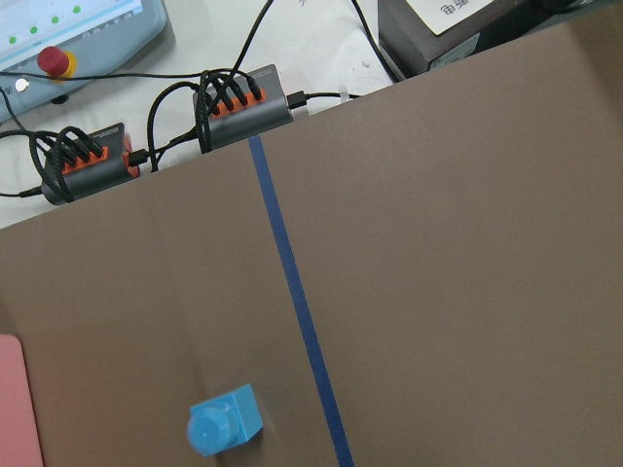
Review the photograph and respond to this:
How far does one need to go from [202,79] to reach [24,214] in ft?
0.897

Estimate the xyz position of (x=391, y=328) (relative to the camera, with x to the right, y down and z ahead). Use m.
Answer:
(0.055, 0.068, 0.315)

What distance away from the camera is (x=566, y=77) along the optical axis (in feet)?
1.074

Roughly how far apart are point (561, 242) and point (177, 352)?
285 millimetres

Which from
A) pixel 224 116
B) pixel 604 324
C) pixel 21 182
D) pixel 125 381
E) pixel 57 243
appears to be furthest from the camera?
pixel 21 182

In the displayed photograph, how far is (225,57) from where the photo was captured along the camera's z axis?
495 mm

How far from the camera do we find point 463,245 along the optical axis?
0.318 m

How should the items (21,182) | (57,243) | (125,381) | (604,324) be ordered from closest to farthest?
(604,324) < (125,381) < (57,243) < (21,182)

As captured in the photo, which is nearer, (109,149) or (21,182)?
(109,149)

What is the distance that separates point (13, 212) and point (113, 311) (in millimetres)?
249

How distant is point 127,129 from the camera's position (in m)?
0.496

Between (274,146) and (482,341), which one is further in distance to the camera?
(274,146)

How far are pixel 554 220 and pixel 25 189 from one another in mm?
527

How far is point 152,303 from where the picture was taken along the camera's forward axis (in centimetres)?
34.7

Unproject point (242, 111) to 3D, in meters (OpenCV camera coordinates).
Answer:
(-0.069, -0.119, 0.442)

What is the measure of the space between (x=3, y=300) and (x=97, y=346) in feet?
0.313

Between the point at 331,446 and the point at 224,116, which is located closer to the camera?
the point at 331,446

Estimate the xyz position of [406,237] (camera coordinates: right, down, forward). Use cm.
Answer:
(6.8, 0.4, 32.5)

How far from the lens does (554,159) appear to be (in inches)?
12.53

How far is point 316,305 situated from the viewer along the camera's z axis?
327 millimetres

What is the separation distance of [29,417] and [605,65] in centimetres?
49.7

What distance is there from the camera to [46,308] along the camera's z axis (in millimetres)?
360

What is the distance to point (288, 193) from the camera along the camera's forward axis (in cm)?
34.5
